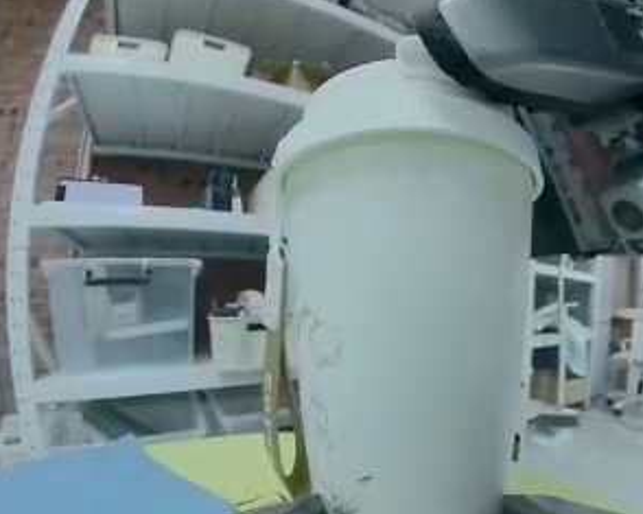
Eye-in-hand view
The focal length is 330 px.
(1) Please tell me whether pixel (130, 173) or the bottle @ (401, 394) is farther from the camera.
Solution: Pixel (130, 173).
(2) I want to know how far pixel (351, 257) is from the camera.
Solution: Depth: 0.090m.
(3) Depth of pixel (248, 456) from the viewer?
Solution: About 0.270m.
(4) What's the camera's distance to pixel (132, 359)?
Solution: Looks like 0.903m.
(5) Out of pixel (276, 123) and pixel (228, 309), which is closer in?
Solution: It's pixel (228, 309).
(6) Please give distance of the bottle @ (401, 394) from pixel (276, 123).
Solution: About 1.310m.
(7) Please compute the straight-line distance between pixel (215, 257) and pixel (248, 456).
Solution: About 1.298m apart.
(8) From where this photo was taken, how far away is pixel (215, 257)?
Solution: Estimated at 1.495m.
